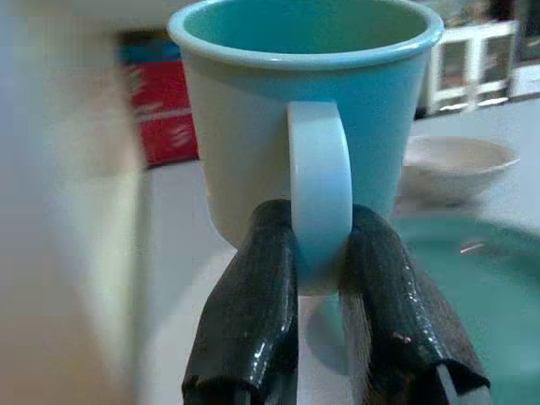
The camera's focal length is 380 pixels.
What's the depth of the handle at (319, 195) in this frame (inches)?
The z-distance from the camera to the handle at (319, 195) is 3.1 in.
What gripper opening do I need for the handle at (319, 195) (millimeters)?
To fit around the handle at (319, 195), the fingers should spread 13 mm.
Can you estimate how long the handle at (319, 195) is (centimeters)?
In real life, the handle at (319, 195) is about 4.4 cm long.
